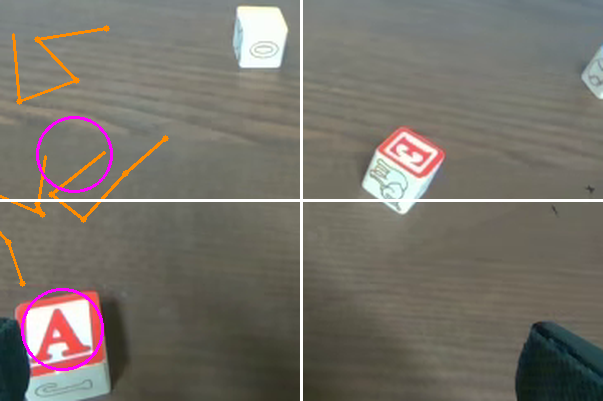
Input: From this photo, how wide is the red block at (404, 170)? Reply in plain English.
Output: Around 3.3 cm across.
